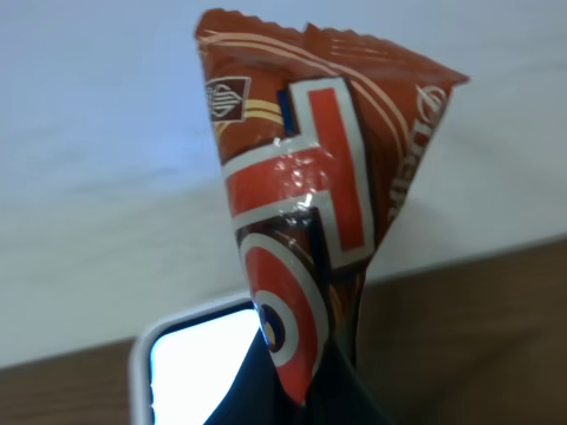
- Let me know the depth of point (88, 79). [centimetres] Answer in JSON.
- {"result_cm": 18.6}
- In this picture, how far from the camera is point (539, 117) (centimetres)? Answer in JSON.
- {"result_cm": 22.5}
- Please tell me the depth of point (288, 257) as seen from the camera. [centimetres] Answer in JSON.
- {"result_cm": 6.1}
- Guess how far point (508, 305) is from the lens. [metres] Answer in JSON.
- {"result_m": 0.261}
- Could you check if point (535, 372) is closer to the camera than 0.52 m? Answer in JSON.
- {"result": true}
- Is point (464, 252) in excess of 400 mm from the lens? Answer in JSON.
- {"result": false}
